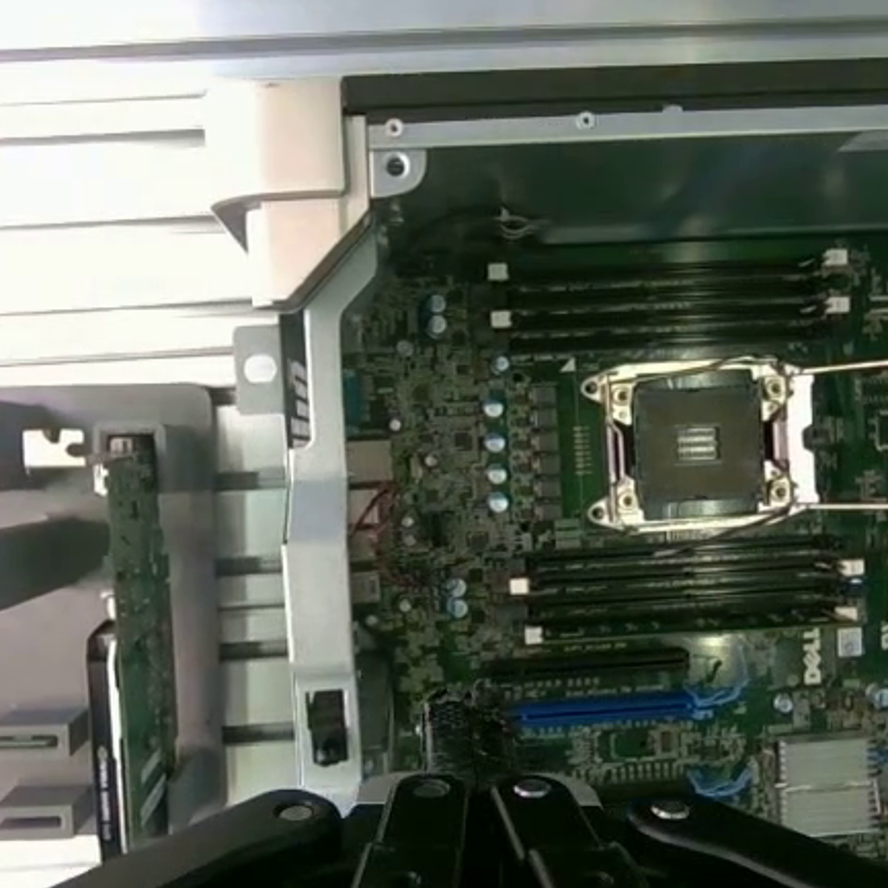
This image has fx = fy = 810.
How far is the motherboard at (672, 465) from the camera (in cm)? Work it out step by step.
True size: about 24.2 cm
Endpoints: (669, 244), (678, 779)
Apparent size = sqrt((678 - 669)^2 + (779 - 244)^2) = 535 px
Depth = focal length * true size / apparent size = 810 * 24.2 / 535 = 36.6 cm
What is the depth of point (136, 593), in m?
0.31
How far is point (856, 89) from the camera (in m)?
0.21
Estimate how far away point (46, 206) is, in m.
0.37
